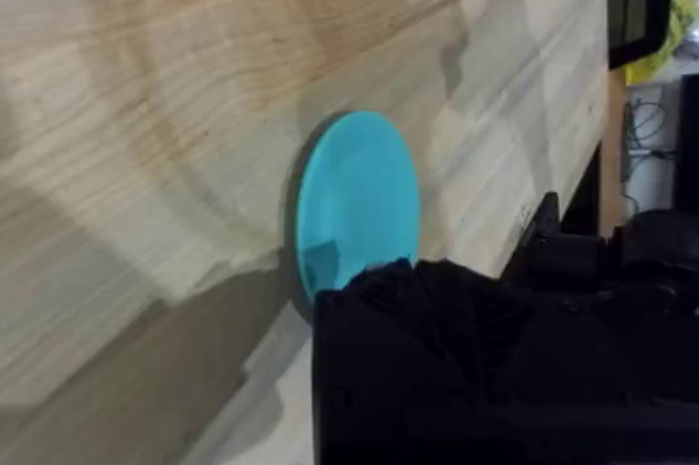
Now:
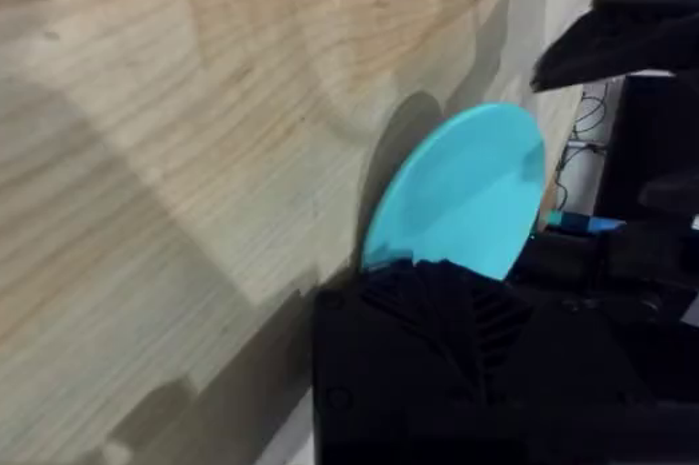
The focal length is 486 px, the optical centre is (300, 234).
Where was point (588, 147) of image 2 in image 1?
[653, 154]
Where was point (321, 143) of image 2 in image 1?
[231, 151]
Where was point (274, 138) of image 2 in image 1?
[178, 147]
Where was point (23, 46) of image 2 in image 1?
out of view
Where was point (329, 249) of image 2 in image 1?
[257, 236]
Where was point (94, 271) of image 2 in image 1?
[22, 239]
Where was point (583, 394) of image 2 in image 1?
on the gripper
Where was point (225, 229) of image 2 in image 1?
[138, 215]
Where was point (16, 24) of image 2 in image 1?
out of view
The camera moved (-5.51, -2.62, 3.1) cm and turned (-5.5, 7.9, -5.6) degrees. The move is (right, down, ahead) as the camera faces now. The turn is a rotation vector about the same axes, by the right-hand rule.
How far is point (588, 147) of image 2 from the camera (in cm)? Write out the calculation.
Same point in image 1: (653, 154)
Lens distortion: small
Corrected for the turn = (653, 154) rotated by (5.5, -7.9, 5.6) degrees = (572, 144)
Parallax in x = 572 − 588 = -16 px
Pixels from centre = 572 − 300 = 272 px
Depth = (focal length × move right − pixels from centre × move ahead) ÷ parallax = (486 × (-5.51) − 272 × 3.1) ÷ (-16) = (-2677.86 − 843.2) ÷ (-16) = -3521.06 ÷ (-16) = 220.1 cm
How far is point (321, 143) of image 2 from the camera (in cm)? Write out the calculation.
Same point in image 1: (231, 151)
Lens distortion: small
Corrected for the turn = (231, 151) rotated by (5.5, -7.9, 5.6) degrees = (170, 89)
Parallax in x = 170 − 321 = -151 px
Pixels from centre = 170 − 300 = -130 px
Depth = (focal length × move right − pixels from centre × move ahead) ÷ parallax = (486 × (-5.51) − (-130) × 3.1) ÷ (-151) = (-2677.86 − (-403)) ÷ (-151) = -2274.86 ÷ (-151) = 15.1 cm
